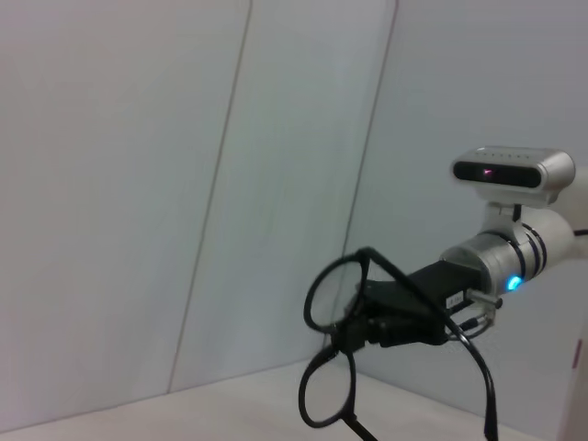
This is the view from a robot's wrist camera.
how far away is the point at (85, 82) from the camera in this shot
Report lengths in centimeters.
approximately 48.2cm
Compute the depth of the point at (316, 169) in camera coordinates. Report lengths in centimeters.
approximately 84.7cm
Quick one: depth of the point at (62, 16) (centimeters)?
approximately 45.3cm
Say the depth of the point at (164, 308). Report lengths in centimeters.
approximately 62.6cm
What distance is the point at (152, 96) from the camera at (centimeters)?
approximately 54.7cm
Can you estimate how far the point at (152, 96) is from the point at (316, 169) (centimeters)?
approximately 34.9cm
For this image, determine the depth of the point at (447, 31). Report lengths in centimeters.
approximately 90.2cm
Estimate, in the real 3D scene, the distance from the point at (62, 16) to the point at (164, 308). Report lengths in centimeters.
approximately 31.5cm
